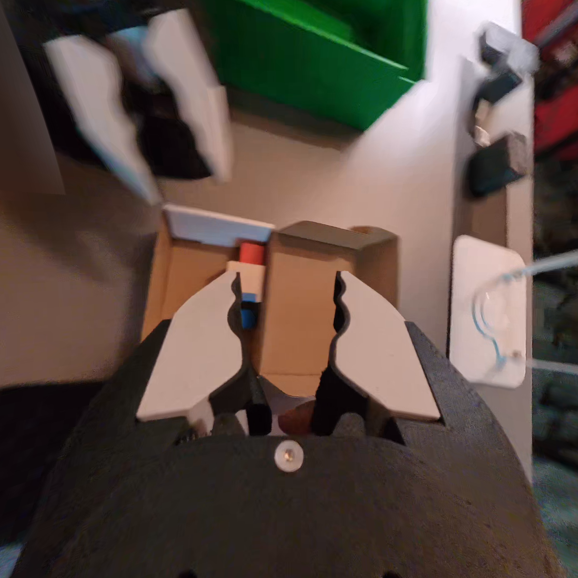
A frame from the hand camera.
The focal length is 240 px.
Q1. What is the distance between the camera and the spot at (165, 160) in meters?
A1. roughly 0.265m

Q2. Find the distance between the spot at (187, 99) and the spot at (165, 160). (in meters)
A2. roughly 0.140m

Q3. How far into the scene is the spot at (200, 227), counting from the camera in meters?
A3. roughly 0.251m

